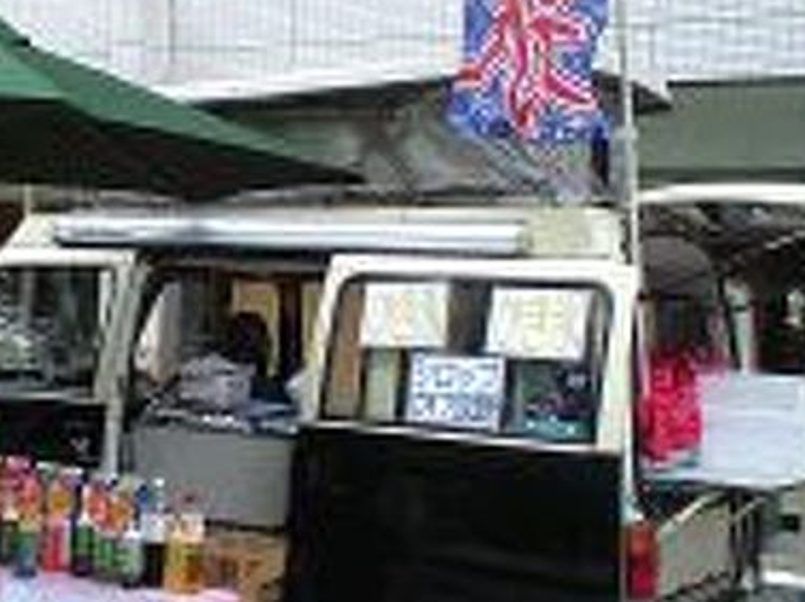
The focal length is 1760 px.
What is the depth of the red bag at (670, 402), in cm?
629.3
